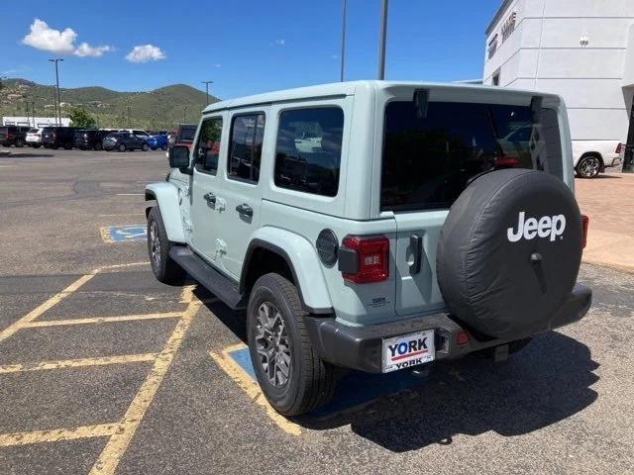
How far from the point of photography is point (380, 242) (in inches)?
102

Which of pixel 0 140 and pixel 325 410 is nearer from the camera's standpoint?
pixel 325 410

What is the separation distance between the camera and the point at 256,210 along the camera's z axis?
3.42 m

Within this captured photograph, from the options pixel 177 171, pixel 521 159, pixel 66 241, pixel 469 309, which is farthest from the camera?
pixel 66 241

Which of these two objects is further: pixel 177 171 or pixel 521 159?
pixel 177 171

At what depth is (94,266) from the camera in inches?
257

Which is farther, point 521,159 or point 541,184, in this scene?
point 521,159

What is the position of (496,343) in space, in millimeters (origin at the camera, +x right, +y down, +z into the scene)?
(996, 590, 2881)

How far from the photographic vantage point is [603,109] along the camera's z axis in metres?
21.3

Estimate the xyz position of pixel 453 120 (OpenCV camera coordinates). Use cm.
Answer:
(76, -65, 289)

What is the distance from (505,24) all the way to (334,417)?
26.9 meters

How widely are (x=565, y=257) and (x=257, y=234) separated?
1.75m

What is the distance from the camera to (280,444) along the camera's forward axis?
9.34 ft

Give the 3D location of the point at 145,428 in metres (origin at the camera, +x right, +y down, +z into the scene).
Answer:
(-0.98, 1.10, 2.98)

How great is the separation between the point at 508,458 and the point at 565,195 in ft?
4.66

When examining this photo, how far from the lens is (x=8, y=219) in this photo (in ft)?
32.1

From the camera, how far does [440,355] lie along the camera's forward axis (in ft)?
8.86

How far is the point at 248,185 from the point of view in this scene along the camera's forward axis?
3.59 metres

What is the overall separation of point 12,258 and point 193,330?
3840mm

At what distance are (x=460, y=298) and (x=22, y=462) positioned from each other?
239 centimetres

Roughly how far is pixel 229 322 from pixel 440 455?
2440 mm

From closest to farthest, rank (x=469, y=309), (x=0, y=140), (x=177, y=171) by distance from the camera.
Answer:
(x=469, y=309), (x=177, y=171), (x=0, y=140)

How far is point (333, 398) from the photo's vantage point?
133 inches
